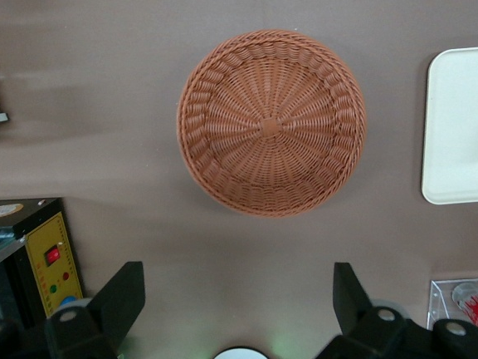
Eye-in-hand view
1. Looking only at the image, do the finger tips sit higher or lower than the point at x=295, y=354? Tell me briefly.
In the image, the finger tips appear higher than the point at x=295, y=354.
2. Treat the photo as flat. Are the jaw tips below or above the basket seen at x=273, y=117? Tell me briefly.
In the photo, the jaw tips are below the basket seen at x=273, y=117.
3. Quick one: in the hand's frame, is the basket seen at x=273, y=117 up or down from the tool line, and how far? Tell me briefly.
Offset is 6.6 centimetres up.
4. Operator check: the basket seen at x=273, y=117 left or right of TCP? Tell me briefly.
Pretty sure it's right.
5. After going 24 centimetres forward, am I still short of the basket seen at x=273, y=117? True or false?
true
